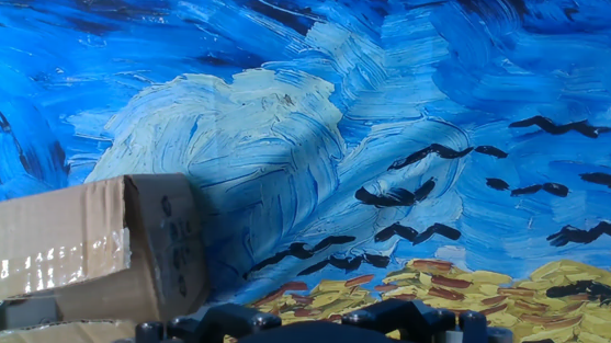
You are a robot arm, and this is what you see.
Of pixel (365,261) and pixel (129,201), which lies nearer to the camera? Tell me briefly.
Answer: pixel (129,201)
delta depth pixel (71,115) vs pixel (178,230) in meters? Tell me briefly.
Answer: Pixel (71,115) is 0.071 meters farther back.
Can you tell how far pixel (113,159) is from the camera in meters? Tell me briefly.
Answer: Maybe 0.427 meters.
Estimate depth: pixel (60,69). [meters] Tell me briefly.
Answer: The depth is 0.426 meters.
